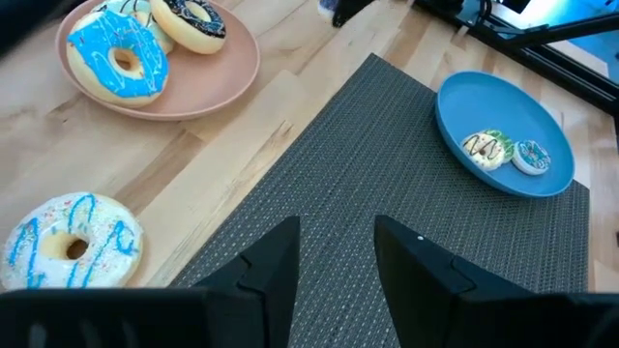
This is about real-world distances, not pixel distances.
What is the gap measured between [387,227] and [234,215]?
213mm

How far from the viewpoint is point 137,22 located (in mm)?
287

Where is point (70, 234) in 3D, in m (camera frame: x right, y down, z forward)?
(-0.175, 0.041, 0.224)

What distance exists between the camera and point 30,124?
0.277 metres

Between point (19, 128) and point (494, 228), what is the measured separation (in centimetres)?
48.4

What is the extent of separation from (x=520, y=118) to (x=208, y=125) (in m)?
0.438

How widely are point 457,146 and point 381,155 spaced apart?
0.090 metres

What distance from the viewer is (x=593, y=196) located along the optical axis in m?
0.431

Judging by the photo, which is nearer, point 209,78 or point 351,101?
point 209,78

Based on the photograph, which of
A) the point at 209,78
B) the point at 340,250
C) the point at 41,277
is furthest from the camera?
the point at 209,78

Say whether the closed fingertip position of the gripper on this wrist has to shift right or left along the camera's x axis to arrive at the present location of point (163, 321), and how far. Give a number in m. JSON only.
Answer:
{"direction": "left", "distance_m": 0.027}

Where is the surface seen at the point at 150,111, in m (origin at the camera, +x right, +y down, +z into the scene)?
(-0.160, -0.066, 0.308)

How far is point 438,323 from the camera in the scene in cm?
6.4

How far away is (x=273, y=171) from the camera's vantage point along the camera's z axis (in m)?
0.317

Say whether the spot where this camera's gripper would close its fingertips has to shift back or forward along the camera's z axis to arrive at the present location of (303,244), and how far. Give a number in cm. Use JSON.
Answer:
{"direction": "forward", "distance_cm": 17.8}

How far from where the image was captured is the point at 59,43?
301mm

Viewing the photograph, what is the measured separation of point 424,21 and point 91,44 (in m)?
0.510

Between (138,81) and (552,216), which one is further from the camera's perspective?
(552,216)

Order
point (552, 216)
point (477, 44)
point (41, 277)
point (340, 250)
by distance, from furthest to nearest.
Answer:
point (477, 44) → point (552, 216) → point (340, 250) → point (41, 277)

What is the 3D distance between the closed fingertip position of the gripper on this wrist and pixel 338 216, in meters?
0.204

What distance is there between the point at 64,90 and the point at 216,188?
0.179 metres

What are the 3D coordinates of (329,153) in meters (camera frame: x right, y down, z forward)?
(0.019, -0.027, 0.348)

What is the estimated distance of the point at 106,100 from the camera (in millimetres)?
275

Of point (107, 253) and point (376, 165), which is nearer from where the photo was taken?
point (107, 253)

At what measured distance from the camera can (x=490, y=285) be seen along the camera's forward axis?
6.1 cm

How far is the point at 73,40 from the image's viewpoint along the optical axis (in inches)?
9.75

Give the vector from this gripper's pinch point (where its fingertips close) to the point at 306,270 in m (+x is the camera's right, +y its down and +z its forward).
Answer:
(-0.015, 0.062, 0.167)
